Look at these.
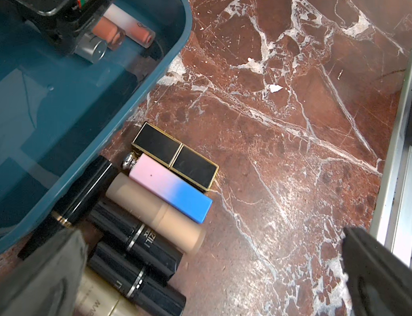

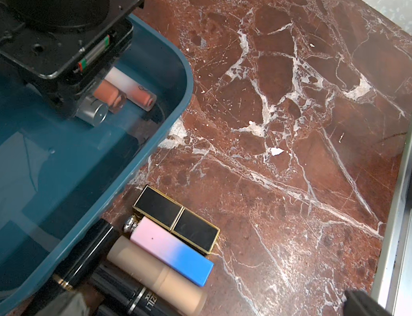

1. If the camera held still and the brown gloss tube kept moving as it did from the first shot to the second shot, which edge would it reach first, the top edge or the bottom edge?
the bottom edge
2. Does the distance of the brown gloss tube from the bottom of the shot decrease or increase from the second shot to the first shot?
increase
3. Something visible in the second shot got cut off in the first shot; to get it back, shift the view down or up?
up
